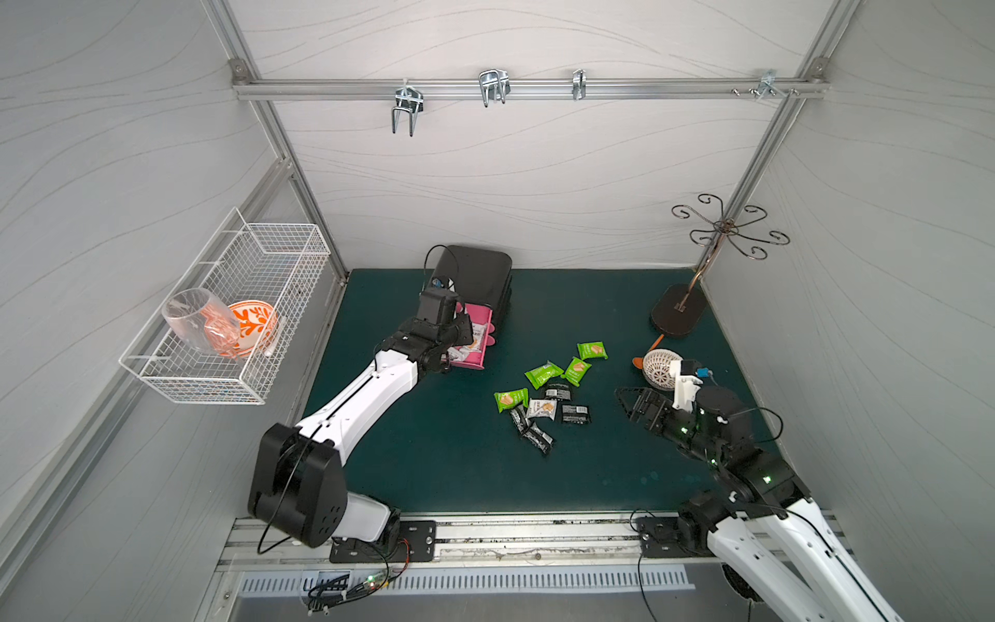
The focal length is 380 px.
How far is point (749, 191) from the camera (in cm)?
102.6
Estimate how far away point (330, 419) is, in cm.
46.6
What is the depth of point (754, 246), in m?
0.820
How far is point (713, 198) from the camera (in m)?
0.958
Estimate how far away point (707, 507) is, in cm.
66.9
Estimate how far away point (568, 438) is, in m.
0.895
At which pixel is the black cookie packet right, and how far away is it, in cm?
(576, 414), 91.4 cm
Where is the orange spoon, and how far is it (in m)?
(637, 362), 1.005 m
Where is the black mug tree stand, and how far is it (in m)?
(680, 310), 1.123 m
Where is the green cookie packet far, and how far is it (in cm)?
(588, 350), 103.6 cm
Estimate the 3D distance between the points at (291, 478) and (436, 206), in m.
0.821
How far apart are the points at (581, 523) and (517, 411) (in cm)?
26.1
